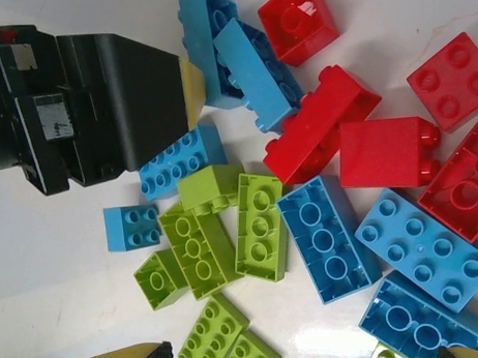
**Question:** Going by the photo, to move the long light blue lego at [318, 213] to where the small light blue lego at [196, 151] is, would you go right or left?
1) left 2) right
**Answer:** 1

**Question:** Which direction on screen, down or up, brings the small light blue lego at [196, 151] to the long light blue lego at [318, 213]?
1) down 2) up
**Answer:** 1

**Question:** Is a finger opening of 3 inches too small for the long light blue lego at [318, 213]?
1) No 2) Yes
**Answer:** 1

